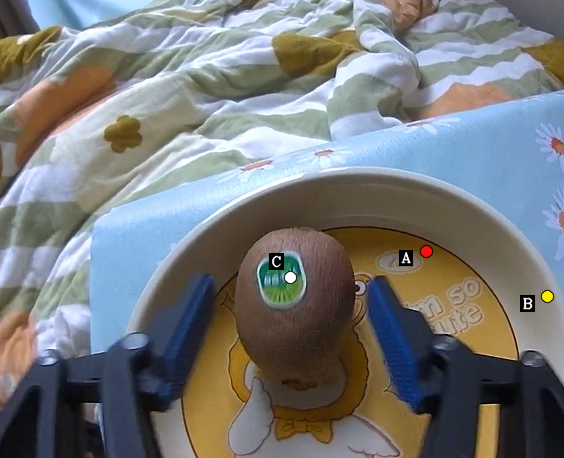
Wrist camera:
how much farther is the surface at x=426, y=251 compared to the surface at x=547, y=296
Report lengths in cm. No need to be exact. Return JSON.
{"answer_cm": 5}

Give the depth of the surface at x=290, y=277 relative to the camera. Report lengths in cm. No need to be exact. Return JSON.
{"answer_cm": 10}

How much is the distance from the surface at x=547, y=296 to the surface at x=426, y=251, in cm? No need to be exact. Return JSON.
{"answer_cm": 7}

